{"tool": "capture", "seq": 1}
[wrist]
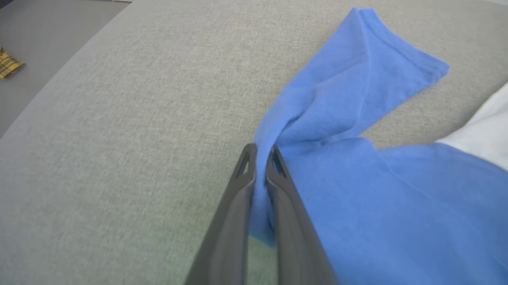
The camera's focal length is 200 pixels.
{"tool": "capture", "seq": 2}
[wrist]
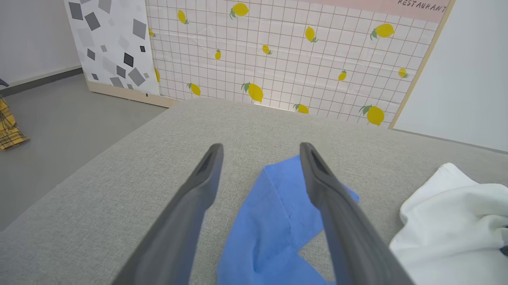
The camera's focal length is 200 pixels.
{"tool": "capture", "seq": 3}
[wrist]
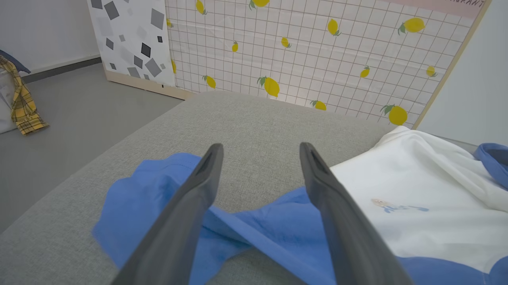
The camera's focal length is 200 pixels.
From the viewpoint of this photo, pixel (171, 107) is 107.8 cm away.
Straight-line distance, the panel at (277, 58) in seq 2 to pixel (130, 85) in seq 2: 88.2 cm.
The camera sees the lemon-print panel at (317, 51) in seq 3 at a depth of 82.5 cm.
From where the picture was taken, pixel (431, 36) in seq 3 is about 68.5 cm away.
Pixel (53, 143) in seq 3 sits 77.0 cm from the camera.
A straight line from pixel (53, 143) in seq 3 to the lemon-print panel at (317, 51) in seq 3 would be 117.6 cm long.
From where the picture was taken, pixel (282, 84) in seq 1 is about 16.4 cm away.
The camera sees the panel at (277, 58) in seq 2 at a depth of 88.8 cm.
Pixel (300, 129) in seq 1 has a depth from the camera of 11.5 cm.
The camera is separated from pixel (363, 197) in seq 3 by 22.5 cm.
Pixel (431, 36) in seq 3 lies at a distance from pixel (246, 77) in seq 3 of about 75.8 cm.
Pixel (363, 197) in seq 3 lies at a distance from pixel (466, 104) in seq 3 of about 104.4 cm.
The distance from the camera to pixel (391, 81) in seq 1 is 16.4 cm.
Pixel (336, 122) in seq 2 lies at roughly 42.9 cm from the camera.
